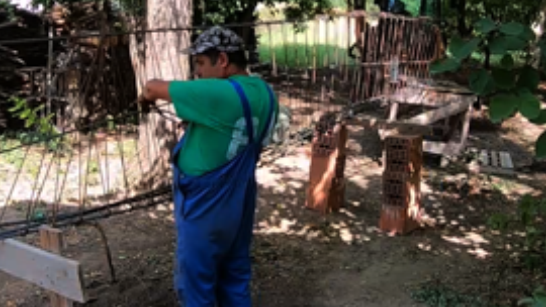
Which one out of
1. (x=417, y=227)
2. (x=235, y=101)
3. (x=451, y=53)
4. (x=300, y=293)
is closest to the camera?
(x=451, y=53)

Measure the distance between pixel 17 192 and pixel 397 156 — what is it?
13.0 feet

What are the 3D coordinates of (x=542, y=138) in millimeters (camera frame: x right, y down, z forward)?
(945, -54, 2421)

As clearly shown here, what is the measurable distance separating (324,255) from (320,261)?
126mm

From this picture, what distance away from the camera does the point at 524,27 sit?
2127 mm

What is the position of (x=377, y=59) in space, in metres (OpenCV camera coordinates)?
(1.22, -1.10, 8.08)

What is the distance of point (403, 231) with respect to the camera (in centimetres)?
569

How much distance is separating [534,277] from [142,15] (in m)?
6.38

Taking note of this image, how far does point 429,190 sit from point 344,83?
1.52 meters

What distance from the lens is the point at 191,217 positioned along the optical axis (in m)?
3.32

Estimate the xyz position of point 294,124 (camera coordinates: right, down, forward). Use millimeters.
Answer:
(202, -278, 6539)

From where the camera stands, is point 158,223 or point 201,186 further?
point 158,223

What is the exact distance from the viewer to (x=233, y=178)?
329 cm

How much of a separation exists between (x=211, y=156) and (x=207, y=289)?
0.70 meters

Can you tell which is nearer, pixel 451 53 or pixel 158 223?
pixel 451 53

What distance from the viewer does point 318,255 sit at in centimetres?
527

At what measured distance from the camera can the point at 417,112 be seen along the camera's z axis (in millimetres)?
9515

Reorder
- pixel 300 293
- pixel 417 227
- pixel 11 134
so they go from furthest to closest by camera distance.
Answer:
1. pixel 11 134
2. pixel 417 227
3. pixel 300 293

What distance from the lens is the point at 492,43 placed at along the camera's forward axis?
2.19m

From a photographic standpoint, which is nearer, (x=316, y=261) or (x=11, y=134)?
(x=316, y=261)

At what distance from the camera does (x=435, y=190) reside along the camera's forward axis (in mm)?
7146

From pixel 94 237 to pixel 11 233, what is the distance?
2.37m

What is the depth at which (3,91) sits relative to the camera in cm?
953
